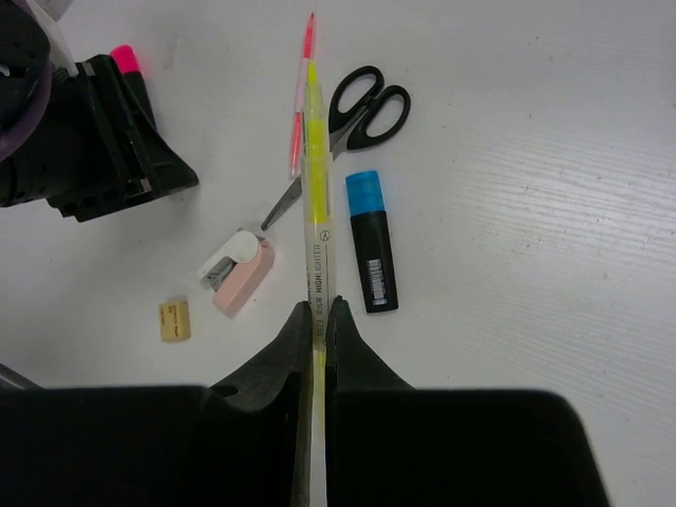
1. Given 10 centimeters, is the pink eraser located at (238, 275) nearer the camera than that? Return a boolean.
False
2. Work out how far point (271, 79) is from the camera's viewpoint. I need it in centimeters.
36.3 centimeters.
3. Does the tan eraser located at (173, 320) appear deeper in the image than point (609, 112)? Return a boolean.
True
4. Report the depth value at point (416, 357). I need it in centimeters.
29.7 centimeters.
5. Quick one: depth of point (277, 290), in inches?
13.2 inches.
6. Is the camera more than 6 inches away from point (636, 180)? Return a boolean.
True
